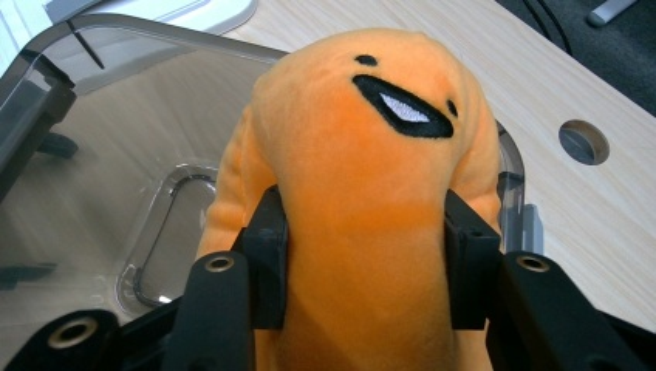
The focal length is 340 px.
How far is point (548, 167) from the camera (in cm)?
30.8
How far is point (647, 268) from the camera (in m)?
0.281
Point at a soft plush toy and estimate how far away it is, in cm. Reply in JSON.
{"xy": [365, 132], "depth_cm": 7.3}
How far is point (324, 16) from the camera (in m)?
0.351
